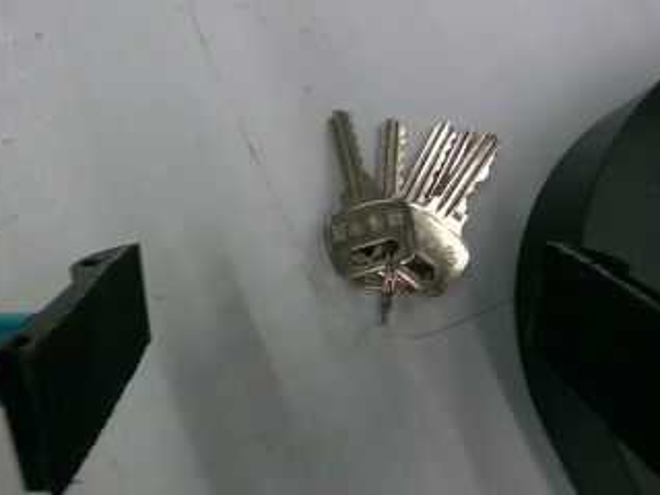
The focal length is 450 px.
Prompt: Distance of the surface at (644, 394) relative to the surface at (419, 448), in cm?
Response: ~6.4 cm

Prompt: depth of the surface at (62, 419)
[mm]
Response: The depth is 57 mm.

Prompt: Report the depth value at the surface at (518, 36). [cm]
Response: I'd estimate 14.5 cm.

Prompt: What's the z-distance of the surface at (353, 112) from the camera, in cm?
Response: 13.6 cm from the camera.

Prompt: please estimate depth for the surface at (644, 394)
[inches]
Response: About 2.9 in from the camera.

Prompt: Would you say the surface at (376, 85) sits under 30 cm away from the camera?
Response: Yes.

